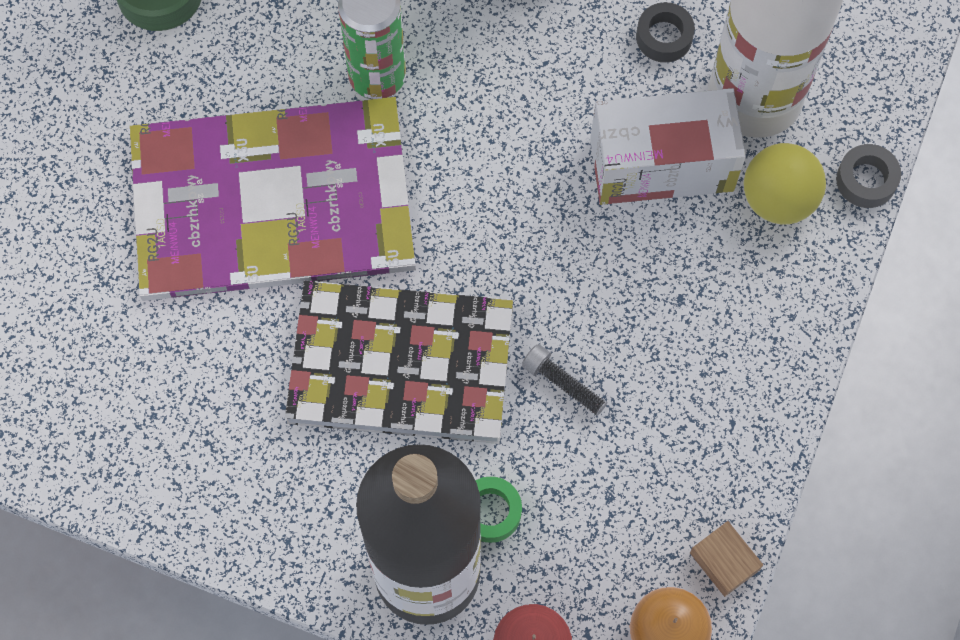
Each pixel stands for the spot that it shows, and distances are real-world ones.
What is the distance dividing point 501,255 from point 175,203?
0.958ft

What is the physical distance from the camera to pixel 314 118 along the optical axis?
159.5 centimetres

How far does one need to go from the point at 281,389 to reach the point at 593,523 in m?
0.29

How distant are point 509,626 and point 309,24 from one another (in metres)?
0.60

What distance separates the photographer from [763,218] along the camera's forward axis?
1.55 meters

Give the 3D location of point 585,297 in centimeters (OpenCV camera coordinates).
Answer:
(9.2, -2.0, 155.2)

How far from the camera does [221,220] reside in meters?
1.56

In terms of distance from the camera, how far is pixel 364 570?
1469mm

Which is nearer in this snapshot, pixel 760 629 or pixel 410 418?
pixel 410 418

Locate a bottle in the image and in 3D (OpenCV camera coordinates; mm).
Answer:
(422,532), at (-39, 145, 1212)

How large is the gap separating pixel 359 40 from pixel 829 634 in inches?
39.39

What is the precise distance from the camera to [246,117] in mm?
1596

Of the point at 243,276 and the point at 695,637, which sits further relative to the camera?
the point at 243,276

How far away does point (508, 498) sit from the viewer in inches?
57.90

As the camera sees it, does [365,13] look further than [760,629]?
No

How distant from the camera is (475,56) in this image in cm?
163.2

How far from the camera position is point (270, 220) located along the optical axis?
5.124 feet

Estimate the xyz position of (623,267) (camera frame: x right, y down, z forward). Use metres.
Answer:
(0.126, -0.046, 1.561)
